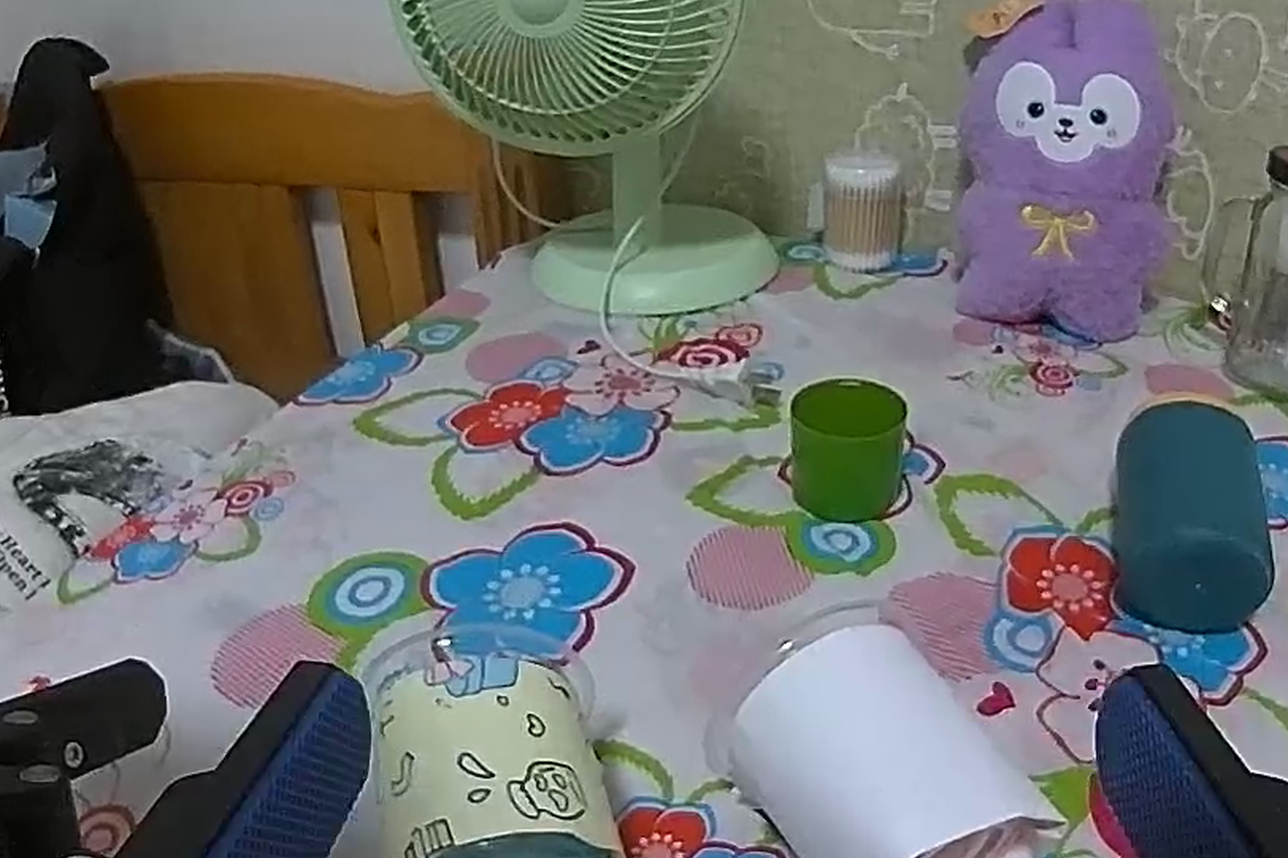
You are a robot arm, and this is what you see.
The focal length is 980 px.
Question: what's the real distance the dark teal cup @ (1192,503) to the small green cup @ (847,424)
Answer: The distance is about 16.2 centimeters.

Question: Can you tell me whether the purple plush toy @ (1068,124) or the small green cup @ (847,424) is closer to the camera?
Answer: That would be the small green cup.

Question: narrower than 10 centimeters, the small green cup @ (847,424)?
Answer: yes

